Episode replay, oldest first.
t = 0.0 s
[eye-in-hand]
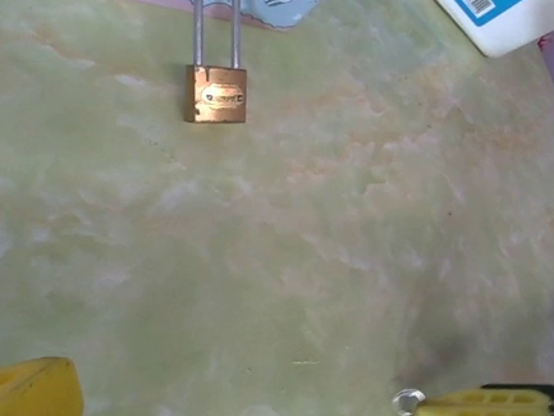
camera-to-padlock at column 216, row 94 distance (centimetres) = 23.4
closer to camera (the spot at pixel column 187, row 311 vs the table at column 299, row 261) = spot at pixel column 187, row 311
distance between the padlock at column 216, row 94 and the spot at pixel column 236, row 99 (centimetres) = 1.1
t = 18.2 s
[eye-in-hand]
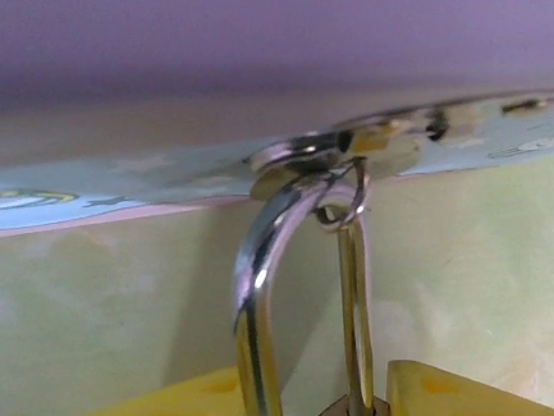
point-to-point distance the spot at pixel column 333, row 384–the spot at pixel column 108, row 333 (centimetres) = 4.4
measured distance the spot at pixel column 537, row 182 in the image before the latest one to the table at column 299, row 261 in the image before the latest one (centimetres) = 33.6
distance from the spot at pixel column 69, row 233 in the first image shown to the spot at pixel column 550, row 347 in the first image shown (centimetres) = 35.8
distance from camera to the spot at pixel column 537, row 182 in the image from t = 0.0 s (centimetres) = 47.3
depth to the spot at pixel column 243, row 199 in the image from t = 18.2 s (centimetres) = 9.8
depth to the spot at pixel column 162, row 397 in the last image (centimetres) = 7.6
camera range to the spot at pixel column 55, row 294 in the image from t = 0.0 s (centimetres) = 17.9
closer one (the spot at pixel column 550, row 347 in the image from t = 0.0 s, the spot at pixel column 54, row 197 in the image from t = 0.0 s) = spot at pixel column 54, row 197 in the image from t = 0.0 s
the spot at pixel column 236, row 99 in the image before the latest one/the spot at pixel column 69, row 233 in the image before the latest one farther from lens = spot at pixel column 236, row 99 in the image before the latest one
